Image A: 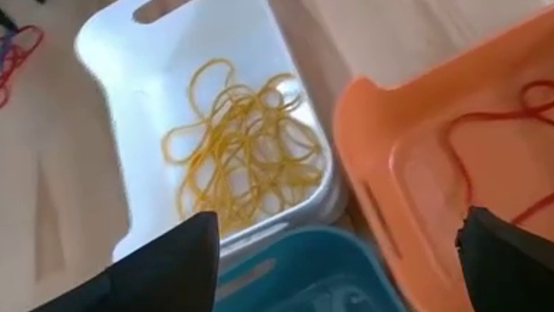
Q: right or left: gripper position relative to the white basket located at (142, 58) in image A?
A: right
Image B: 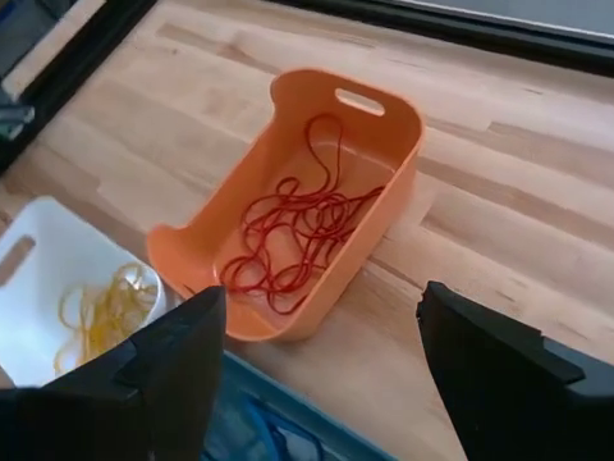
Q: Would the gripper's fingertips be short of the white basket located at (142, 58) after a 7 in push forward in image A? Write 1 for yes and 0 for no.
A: 1
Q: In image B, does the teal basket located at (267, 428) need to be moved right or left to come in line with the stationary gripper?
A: right
